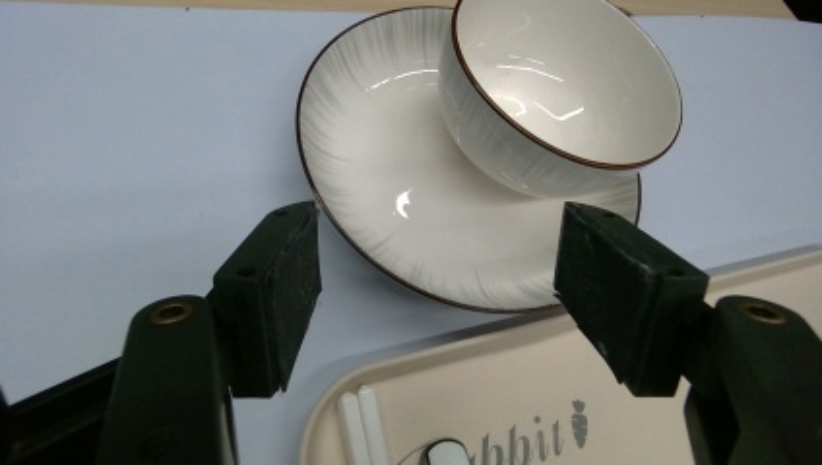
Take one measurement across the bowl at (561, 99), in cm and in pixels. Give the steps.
Actual span ≈ 11.5 cm
Opposite edges: (441, 98), (679, 98)
Span in pixels = 679 - 441 = 238 px
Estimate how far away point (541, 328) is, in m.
0.199
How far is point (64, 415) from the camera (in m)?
0.061
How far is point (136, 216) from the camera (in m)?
0.186
